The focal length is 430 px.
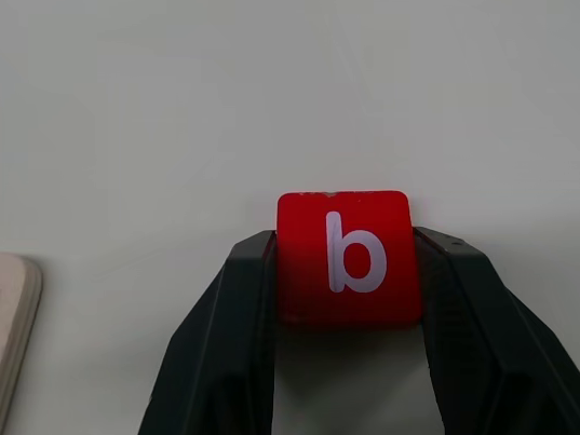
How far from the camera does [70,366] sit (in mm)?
95

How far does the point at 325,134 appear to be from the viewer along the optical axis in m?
0.12

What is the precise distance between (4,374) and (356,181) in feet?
0.30

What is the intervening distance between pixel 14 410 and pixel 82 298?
26 mm

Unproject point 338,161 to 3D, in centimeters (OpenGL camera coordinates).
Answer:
(1.3, 1.6, -11.7)

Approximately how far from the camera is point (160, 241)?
10.8 cm

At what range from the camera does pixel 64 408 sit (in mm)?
91

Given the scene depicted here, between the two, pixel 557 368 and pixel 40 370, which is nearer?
pixel 557 368

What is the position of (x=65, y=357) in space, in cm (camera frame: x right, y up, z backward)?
(-5.0, -3.1, -9.6)

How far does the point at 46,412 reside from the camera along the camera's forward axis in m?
0.09

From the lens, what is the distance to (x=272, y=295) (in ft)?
0.26

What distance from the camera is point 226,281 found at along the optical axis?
0.234ft

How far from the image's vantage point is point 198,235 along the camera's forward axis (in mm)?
109

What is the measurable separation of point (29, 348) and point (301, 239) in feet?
0.22

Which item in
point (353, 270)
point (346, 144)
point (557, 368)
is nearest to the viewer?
point (557, 368)

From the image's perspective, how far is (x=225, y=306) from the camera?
0.07m

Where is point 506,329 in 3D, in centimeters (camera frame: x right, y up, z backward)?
(3.2, -1.7, -6.3)

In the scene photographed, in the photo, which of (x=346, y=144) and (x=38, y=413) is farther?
(x=346, y=144)

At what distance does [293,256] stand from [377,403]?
37mm

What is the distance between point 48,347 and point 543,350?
3.89 inches

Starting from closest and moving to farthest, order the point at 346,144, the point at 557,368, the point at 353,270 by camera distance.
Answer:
1. the point at 557,368
2. the point at 353,270
3. the point at 346,144
